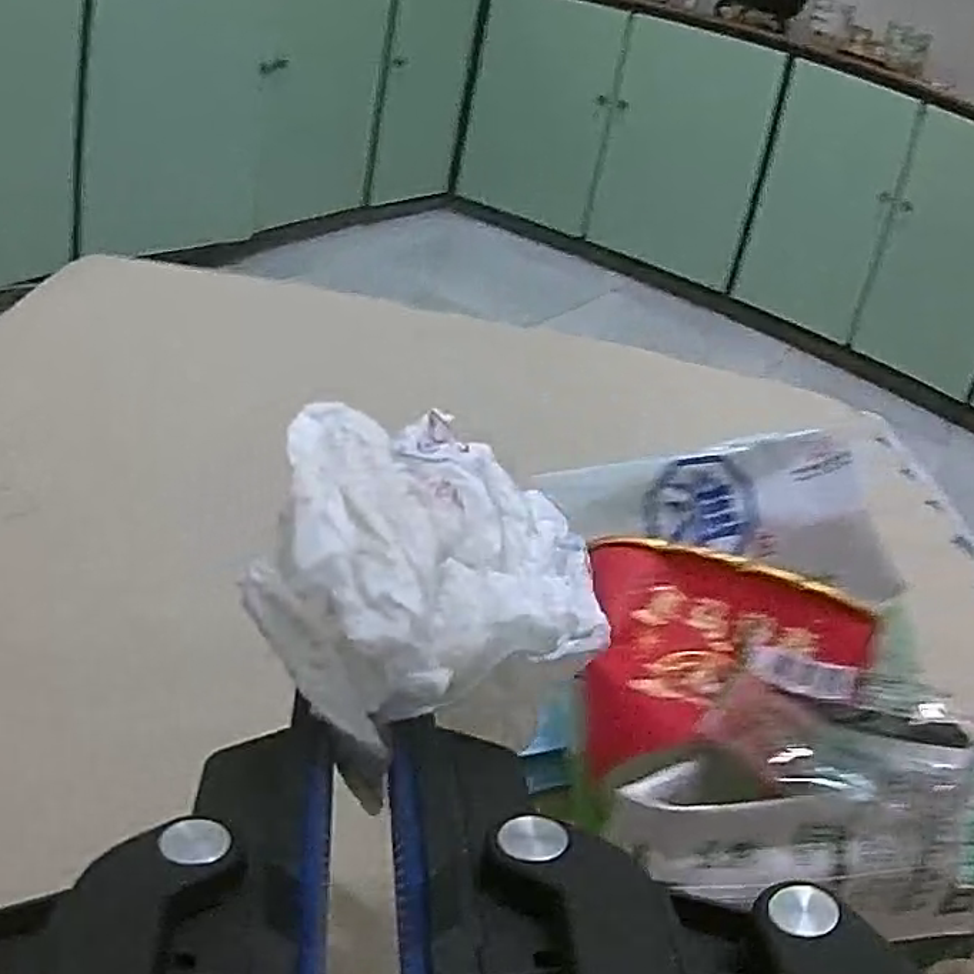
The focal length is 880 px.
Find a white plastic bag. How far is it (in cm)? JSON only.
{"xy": [424, 583], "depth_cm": 11.4}
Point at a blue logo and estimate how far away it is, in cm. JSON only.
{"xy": [701, 499], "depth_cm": 26.3}
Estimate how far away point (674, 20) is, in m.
2.011
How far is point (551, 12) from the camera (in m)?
2.225
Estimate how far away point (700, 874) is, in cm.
15.4
